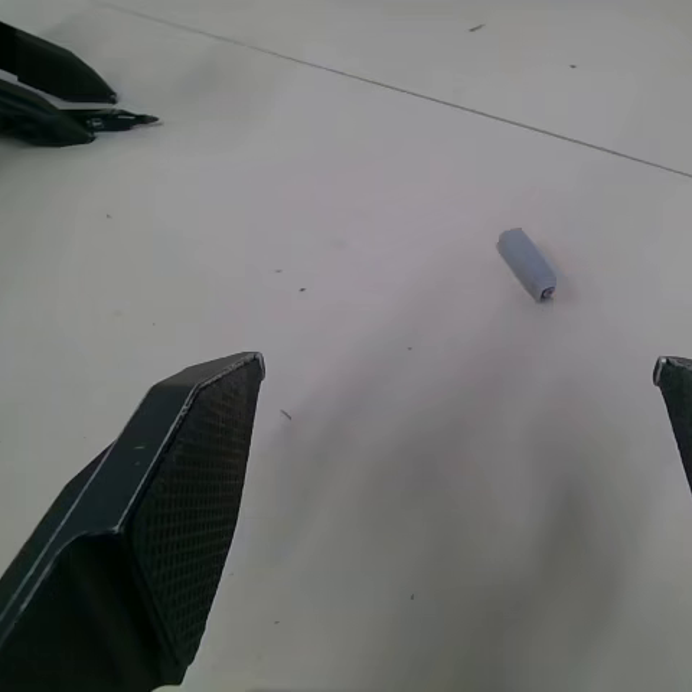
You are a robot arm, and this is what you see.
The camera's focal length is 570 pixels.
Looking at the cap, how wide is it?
about 1.3 cm
